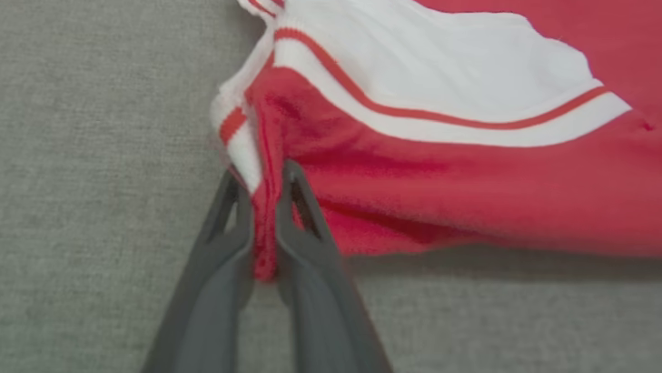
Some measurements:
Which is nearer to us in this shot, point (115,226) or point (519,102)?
Point (115,226).
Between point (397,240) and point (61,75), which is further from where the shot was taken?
Point (61,75).
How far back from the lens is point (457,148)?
6.3in.
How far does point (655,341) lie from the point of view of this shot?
6.0in.
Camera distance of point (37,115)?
5.9in.
